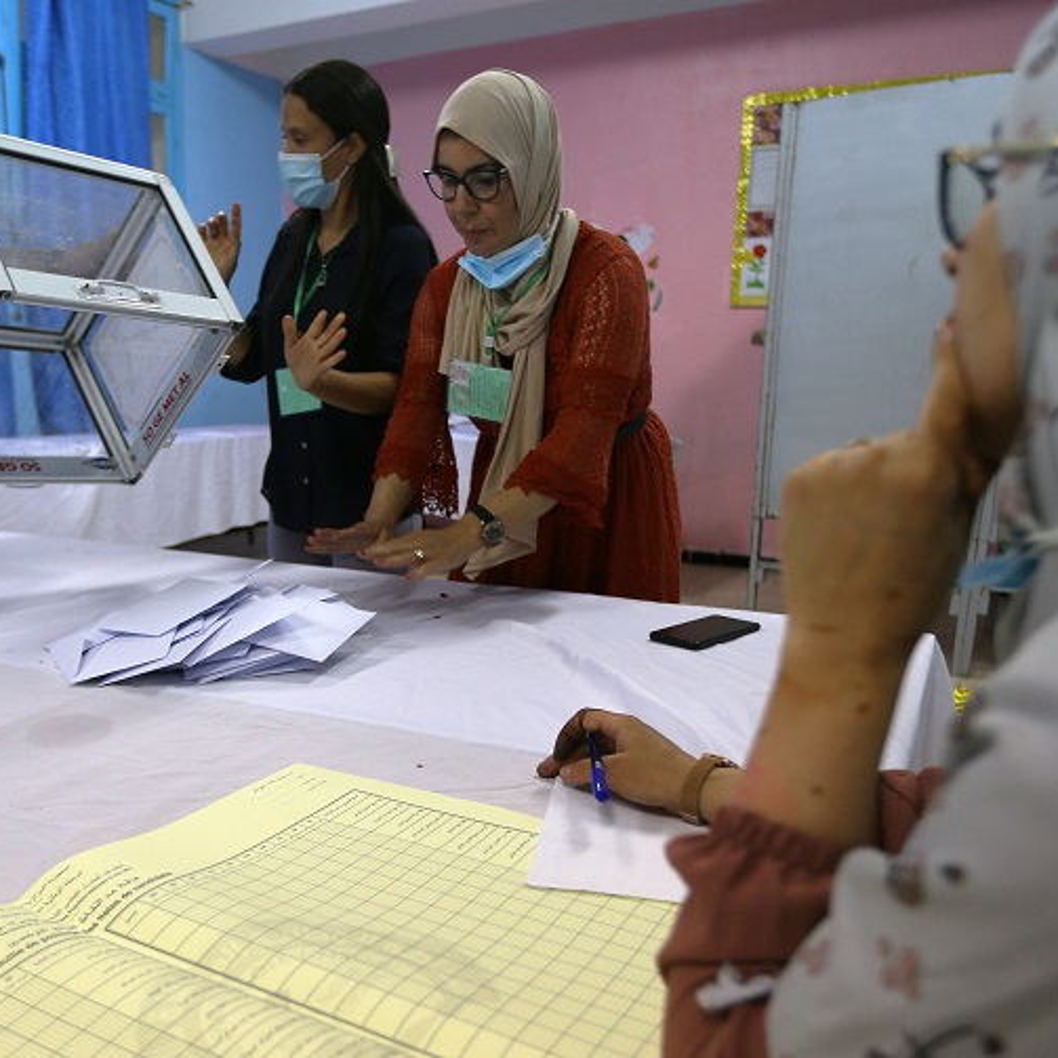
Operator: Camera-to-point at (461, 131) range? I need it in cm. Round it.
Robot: roughly 152 centimetres
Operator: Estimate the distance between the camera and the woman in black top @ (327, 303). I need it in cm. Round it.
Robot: roughly 186 centimetres
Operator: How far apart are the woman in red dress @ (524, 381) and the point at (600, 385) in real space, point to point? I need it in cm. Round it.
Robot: roughly 14 centimetres
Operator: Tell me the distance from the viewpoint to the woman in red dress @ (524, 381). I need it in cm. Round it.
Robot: roughly 155 centimetres
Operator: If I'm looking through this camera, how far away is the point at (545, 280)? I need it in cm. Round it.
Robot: roughly 154 centimetres
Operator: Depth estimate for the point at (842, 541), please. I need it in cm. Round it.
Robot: roughly 60 centimetres
